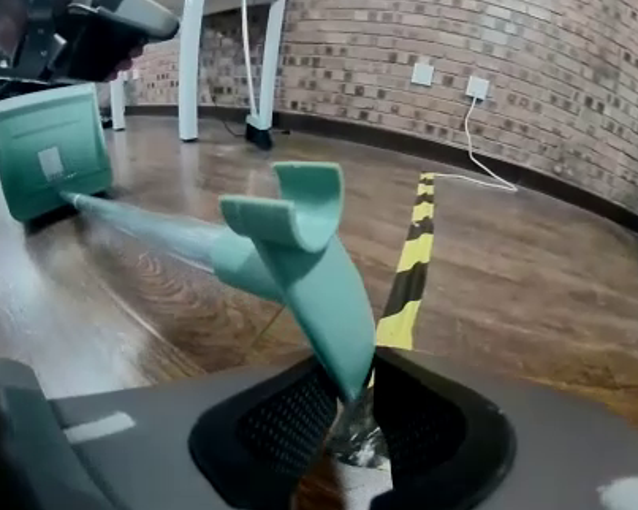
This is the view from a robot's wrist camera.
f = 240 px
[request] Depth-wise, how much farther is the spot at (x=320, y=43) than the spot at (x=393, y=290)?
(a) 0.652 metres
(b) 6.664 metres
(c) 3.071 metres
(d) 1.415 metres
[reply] (a) 0.652 metres
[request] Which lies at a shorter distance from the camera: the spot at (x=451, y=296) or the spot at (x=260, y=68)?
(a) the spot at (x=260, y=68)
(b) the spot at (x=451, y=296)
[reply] (b) the spot at (x=451, y=296)
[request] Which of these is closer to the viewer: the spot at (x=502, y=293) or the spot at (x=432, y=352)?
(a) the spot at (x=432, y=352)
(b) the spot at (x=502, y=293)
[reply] (a) the spot at (x=432, y=352)
